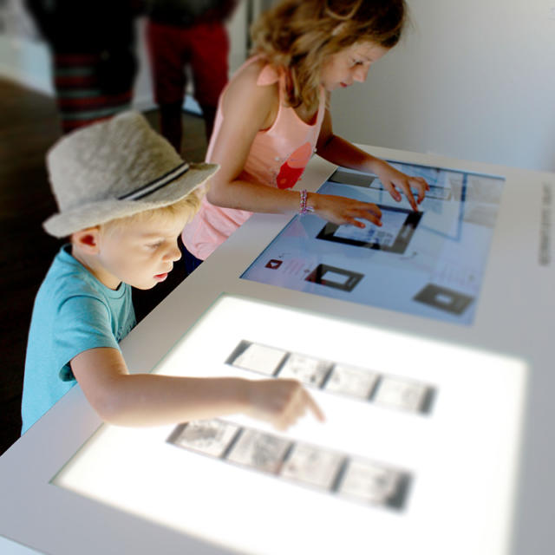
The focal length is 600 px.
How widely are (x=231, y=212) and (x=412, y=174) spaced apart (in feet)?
1.26

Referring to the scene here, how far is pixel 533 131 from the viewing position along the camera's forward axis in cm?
110

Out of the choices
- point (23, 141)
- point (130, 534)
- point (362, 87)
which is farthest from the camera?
point (362, 87)

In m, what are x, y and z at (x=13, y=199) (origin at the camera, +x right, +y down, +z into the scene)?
(-0.40, -0.12, 0.91)

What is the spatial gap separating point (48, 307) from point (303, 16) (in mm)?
501

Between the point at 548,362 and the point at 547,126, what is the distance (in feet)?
1.63

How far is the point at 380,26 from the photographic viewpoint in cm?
88

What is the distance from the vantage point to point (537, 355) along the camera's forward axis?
824 mm

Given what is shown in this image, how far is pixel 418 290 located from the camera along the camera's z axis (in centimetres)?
94

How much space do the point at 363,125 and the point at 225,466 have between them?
72 centimetres

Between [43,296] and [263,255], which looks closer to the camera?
[43,296]

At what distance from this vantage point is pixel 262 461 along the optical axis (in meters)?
0.65

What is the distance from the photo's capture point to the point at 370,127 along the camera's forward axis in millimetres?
1141

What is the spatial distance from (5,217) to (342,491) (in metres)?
1.88

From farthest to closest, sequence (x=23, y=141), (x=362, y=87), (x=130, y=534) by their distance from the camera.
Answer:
(x=362, y=87) > (x=23, y=141) > (x=130, y=534)

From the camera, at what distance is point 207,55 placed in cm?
77

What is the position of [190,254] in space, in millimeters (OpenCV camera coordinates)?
(-181, -48, 1252)

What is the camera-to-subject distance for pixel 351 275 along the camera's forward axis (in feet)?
3.23

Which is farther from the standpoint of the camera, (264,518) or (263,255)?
(263,255)

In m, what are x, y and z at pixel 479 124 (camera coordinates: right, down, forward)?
(0.37, -0.28, 1.10)

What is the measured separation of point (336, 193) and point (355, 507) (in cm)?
74

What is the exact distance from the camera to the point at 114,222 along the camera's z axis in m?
0.70

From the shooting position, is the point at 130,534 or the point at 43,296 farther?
the point at 43,296
